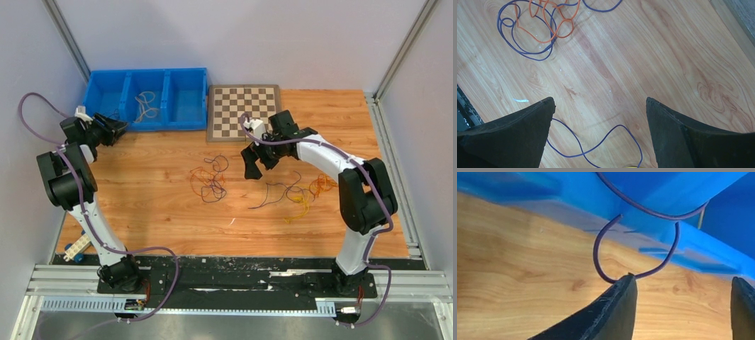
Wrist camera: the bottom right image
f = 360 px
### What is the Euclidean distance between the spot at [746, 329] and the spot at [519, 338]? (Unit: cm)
11.0 cm

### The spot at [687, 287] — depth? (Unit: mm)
282 mm

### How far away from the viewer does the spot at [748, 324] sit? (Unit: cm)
10.2 cm

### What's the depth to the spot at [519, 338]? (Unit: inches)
7.0 in

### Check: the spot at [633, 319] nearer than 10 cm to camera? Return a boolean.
false

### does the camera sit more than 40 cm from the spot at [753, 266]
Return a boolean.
false

